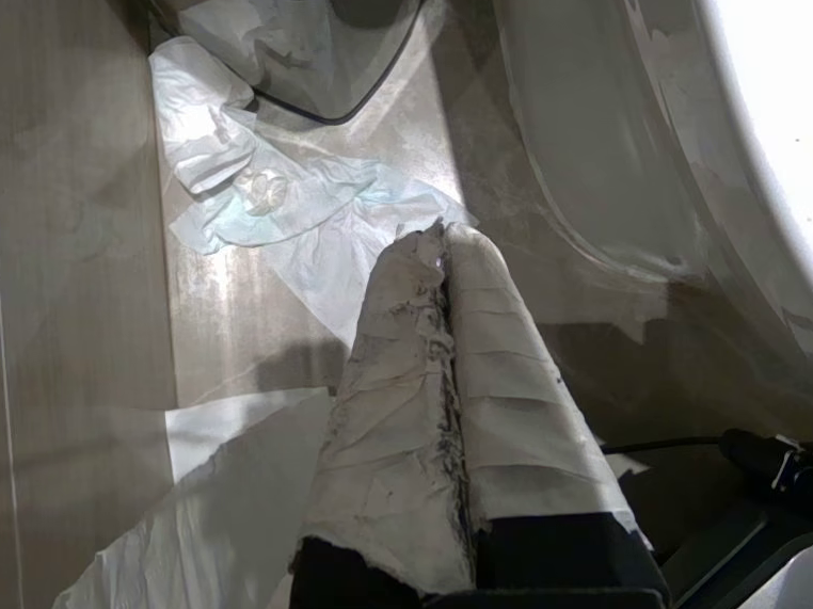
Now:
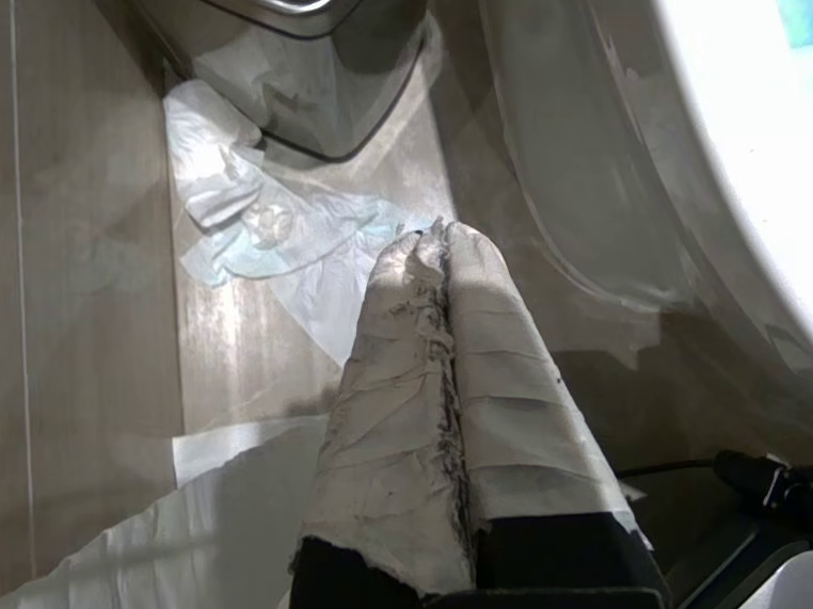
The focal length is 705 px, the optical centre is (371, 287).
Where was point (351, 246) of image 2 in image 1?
[348, 213]
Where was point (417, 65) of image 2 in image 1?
[418, 20]
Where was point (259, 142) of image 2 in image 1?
[251, 102]
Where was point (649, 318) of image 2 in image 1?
[656, 288]
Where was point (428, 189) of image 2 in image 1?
[429, 152]
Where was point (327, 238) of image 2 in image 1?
[323, 204]
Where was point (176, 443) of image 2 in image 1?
[169, 416]
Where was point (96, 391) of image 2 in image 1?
[82, 370]
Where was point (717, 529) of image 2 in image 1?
[724, 514]
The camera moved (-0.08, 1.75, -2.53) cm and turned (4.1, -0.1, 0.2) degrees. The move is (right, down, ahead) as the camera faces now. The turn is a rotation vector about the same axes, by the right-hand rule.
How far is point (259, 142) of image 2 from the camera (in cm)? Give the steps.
Same point in image 1: (251, 102)
Lens distortion: small
Corrected for the turn = (251, 102) rotated by (-4.1, 0.1, -0.2) degrees = (254, 155)
Shift in y = 155 − 142 = 13 px
Pixels from centre = 155 − 287 = -132 px
Depth = (focal length × move down − pixels from centre × move ahead) / shift = (705 × 1.75 − (-132) × (-2.53)) / 13 = (1233.75 − 333.96) / 13 = 899.79 / 13 = 69.2 cm
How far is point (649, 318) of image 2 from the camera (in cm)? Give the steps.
Same point in image 1: (656, 288)
Lens distortion: small
Corrected for the turn = (656, 288) rotated by (-4.1, 0.1, -0.2) degrees = (658, 338)
Shift in y = 338 − 318 = 20 px
Pixels from centre = 338 − 287 = 51 px
Depth = (focal length × move down − pixels from centre × move ahead) / shift = (705 × 1.75 − 51 × (-2.53)) / 20 = (1233.75 − (-129.03)) / 20 = 1362.78 / 20 = 68.1 cm
